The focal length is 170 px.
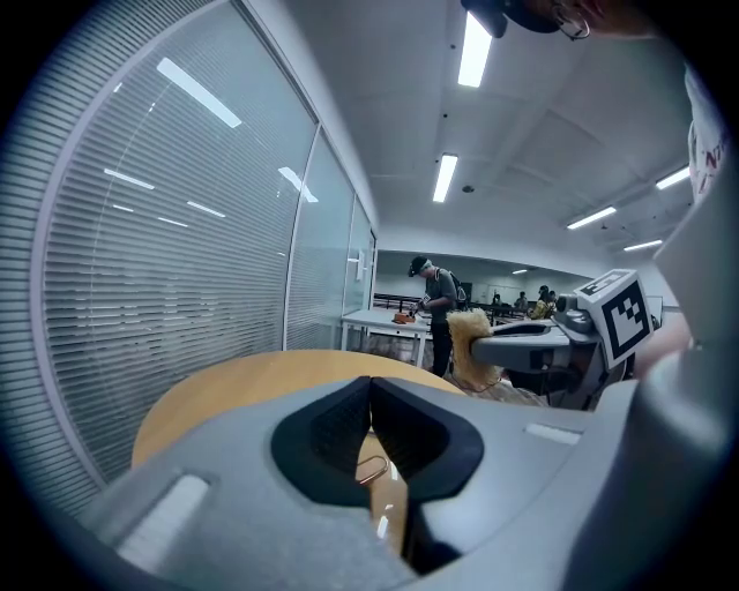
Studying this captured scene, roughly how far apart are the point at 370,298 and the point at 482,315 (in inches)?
153.95

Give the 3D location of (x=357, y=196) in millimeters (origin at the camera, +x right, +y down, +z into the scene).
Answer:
(-169, -1404, 2375)

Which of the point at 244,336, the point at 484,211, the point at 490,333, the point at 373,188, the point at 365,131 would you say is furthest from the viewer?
the point at 484,211

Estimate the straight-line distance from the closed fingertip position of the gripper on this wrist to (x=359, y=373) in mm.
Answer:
681

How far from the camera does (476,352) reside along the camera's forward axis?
17.0cm

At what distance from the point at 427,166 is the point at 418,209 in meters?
1.14

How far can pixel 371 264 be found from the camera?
3988mm

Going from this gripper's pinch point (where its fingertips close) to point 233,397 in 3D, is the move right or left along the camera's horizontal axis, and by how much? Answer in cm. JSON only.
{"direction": "left", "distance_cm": 42.2}

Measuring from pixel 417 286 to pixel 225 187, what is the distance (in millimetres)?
4799

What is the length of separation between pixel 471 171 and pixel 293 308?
13.807 feet

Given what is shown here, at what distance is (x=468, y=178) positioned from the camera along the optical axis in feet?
10.44

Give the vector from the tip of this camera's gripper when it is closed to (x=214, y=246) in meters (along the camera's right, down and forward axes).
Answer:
(-0.645, -0.241, 0.457)

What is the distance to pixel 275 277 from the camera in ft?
3.19

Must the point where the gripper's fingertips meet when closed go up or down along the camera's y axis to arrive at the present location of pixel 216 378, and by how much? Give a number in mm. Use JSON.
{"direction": "down", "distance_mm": 263}

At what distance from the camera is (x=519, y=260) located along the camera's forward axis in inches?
144.17

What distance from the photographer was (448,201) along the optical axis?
3.91m

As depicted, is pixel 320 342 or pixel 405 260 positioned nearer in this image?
pixel 320 342

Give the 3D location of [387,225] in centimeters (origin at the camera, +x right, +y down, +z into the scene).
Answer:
(47.5, -170.7, 429.6)

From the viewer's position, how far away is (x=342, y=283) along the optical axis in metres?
2.12

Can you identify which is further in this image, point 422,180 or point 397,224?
point 397,224

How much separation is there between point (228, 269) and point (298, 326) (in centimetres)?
70.4

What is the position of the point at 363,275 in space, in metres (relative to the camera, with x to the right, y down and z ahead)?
(-0.106, -0.309, 3.202)

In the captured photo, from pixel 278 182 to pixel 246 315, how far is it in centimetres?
77.7

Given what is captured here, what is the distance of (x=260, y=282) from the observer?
856mm

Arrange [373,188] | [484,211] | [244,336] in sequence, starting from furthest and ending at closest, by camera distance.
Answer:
1. [484,211]
2. [373,188]
3. [244,336]

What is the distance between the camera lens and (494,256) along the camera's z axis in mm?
3811

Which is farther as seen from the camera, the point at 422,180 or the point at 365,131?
the point at 422,180
